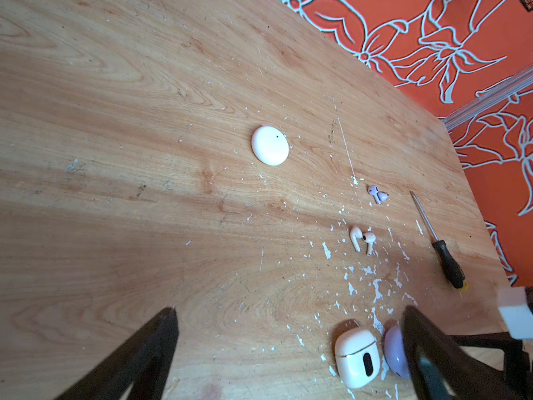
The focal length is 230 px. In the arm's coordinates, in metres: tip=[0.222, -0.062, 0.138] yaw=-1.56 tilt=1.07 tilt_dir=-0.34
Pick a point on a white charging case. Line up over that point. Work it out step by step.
White charging case: at (355, 346)
Where the gripper would land: (201, 321)
Gap right in the image ≈ 0.153 m
Gap up in the image ≈ -0.023 m
Image right, in the arm's axes = (cos(yaw), sin(yaw)) = (cos(-1.56), sin(-1.56)) = (0.011, -1.000)
Image up, in the arm's axes = (-sin(yaw), cos(yaw)) = (1.000, 0.011)
Move = gap right * image right + gap up * image up = 0.153 * (0.011, -1.000) + (-0.023) * (1.000, 0.011) = (-0.021, -0.153) m
New position = tip + move = (0.222, -0.062) + (-0.021, -0.153) = (0.201, -0.215) m
Length of the move = sqrt((-0.021)^2 + (-0.153)^2) = 0.154 m
Already lined up (within 0.02 m)? 0.154 >= 0.02, so no
